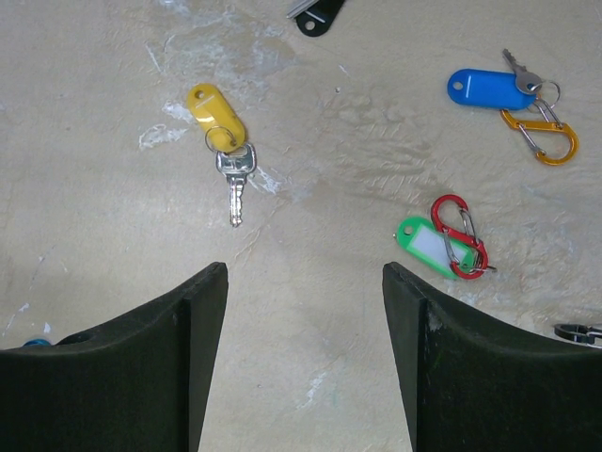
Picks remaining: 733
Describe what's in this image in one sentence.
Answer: A gripper with two black fingers is above a worn, scuffed surface scattered with colored key tags, keys and carabiner clips.
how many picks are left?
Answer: 733 picks
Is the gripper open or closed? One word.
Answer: Open
So if I just push forward from here, do I pass within 4.7 cm of the blue-tagged key at (489, 88)?
Answer: no
is it lined up with the black tag at (318, 14) within 2 cm or not
Answer: no
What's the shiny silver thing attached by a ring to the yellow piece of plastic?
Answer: A key
